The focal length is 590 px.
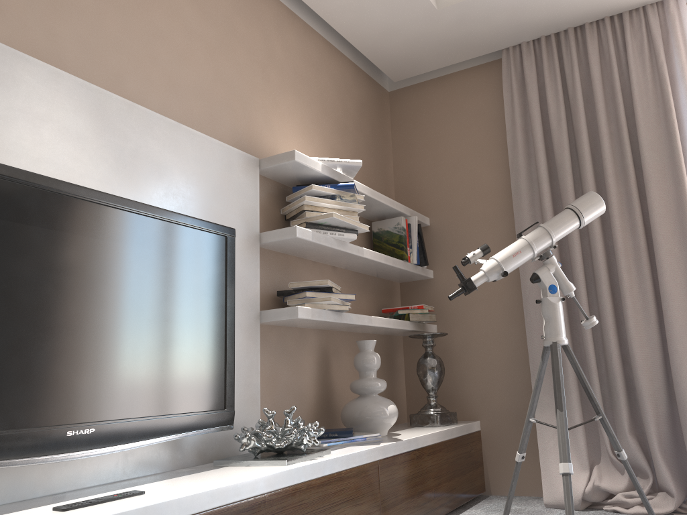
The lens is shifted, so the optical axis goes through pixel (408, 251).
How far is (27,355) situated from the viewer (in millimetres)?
1415

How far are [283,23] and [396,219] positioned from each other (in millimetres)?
1153

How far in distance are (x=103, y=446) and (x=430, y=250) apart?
2.29 metres

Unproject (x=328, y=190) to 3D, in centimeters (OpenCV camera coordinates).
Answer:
(-35, -27, 258)

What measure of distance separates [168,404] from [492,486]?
201cm

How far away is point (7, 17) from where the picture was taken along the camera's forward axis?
168 cm

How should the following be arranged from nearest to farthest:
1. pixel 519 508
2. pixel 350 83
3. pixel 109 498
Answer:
pixel 109 498
pixel 519 508
pixel 350 83

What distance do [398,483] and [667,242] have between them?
1.66 metres

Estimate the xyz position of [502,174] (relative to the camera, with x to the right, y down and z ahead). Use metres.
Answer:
(0.55, -0.45, 3.45)

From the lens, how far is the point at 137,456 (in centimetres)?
179

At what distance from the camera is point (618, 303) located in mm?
2950

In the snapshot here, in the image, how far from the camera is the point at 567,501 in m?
2.06

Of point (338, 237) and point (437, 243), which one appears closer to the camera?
point (338, 237)

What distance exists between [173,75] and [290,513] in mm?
1604

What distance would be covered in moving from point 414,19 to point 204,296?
6.42 ft

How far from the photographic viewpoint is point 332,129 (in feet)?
10.5

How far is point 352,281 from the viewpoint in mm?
3144

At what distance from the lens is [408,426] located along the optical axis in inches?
125

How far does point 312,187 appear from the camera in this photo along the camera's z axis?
8.30ft

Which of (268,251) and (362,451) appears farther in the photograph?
(268,251)

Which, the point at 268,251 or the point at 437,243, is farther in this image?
the point at 437,243

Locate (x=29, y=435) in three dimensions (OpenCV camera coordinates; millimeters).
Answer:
(-890, 431, 1384)

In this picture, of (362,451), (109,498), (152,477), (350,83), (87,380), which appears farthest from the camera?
(350,83)
